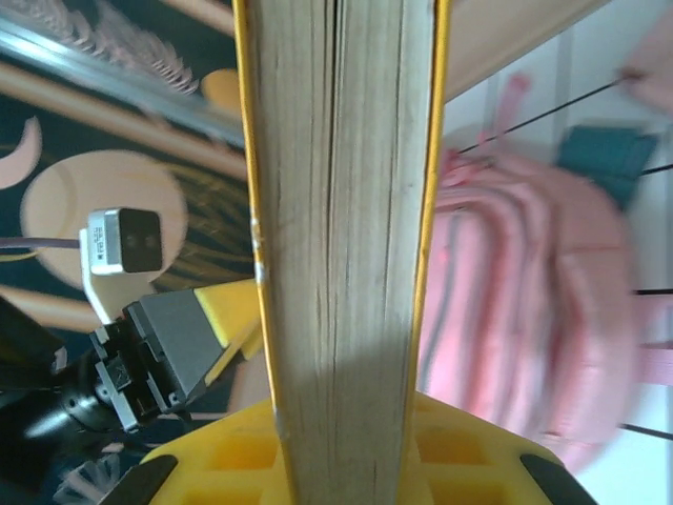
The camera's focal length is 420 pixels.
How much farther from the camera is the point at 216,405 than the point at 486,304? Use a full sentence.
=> The difference in camera distance, the point at 216,405 minus the point at 486,304, is 417 mm.
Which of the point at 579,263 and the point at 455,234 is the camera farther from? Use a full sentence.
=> Between the point at 455,234 and the point at 579,263, the one that lies farther from the camera is the point at 455,234.
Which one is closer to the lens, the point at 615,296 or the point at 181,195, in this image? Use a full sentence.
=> Of the point at 615,296 and the point at 181,195, the shallower in depth is the point at 615,296.
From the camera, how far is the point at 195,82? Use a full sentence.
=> Along the camera's viewing axis, the point at 195,82 is 741 mm out.
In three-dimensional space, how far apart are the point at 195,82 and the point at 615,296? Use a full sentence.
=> The point at 195,82 and the point at 615,296 are 722 mm apart.
